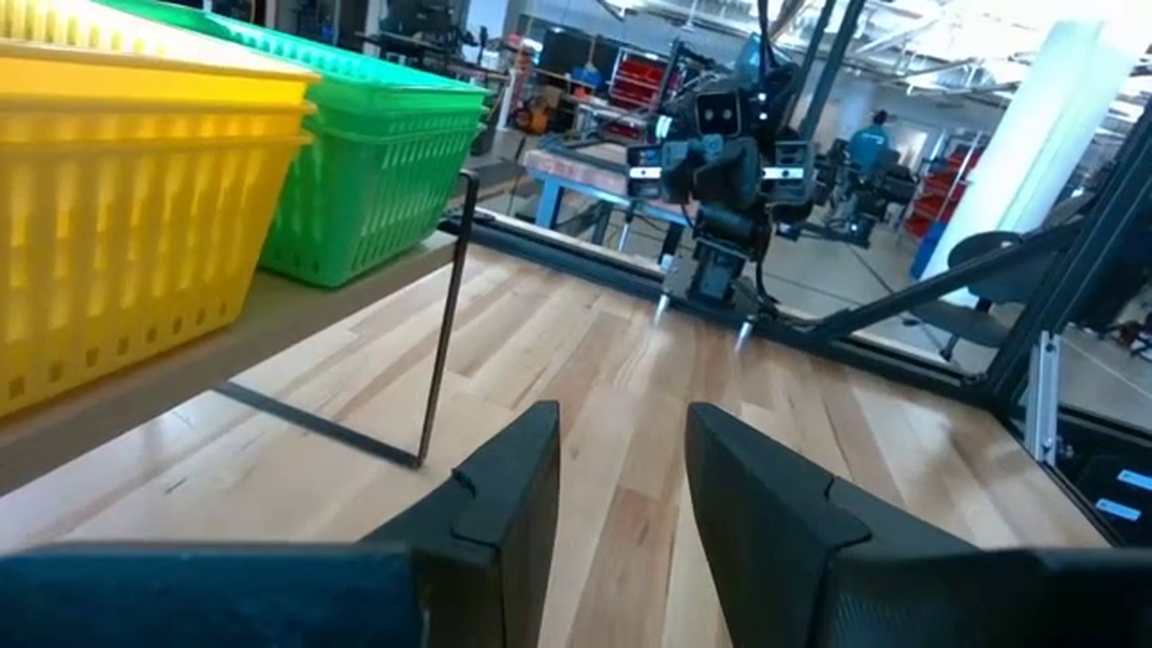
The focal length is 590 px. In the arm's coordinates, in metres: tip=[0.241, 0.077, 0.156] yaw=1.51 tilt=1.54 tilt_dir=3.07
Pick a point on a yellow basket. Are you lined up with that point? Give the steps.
Yellow basket: pixel (134, 216)
Spot straight below the gripper: below the image
Offset right in the image ~ -0.112 m
Offset up in the image ~ 0.031 m
Image right, in the arm's axes = (cos(yaw), sin(yaw)) = (cos(1.51), sin(1.51)) = (0.061, 0.998)
Image up, in the arm's axes = (-sin(yaw), cos(yaw)) = (-0.998, 0.061)
Move = offset right * image right + offset up * image up = -0.112 * (0.061, 0.998) + 0.031 * (-0.998, 0.061) = (-0.038, -0.110) m
New position = tip + move = (0.241, 0.077) + (-0.038, -0.110) = (0.203, -0.033) m
Length of the move = sqrt((-0.038)**2 + (-0.110)**2) = 0.116 m
Lined up (within 0.02 m)? 0.116 >= 0.02, so no
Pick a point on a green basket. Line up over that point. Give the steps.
Green basket: pixel (393, 125)
Spot straight below the gripper: below the image
Offset right in the image ~ -0.079 m
Offset up in the image ~ 0.100 m
Image right, in the arm's axes = (cos(yaw), sin(yaw)) = (cos(1.51), sin(1.51)) = (0.061, 0.998)
Image up, in the arm's axes = (-sin(yaw), cos(yaw)) = (-0.998, 0.061)
Move = offset right * image right + offset up * image up = -0.079 * (0.061, 0.998) + 0.100 * (-0.998, 0.061) = (-0.105, -0.073) m
New position = tip + move = (0.241, 0.077) + (-0.105, -0.073) = (0.136, 0.004) m
Length of the move = sqrt((-0.105)**2 + (-0.073)**2) = 0.128 m
Lined up already (within 0.02 m)? 0.128 >= 0.02, so no
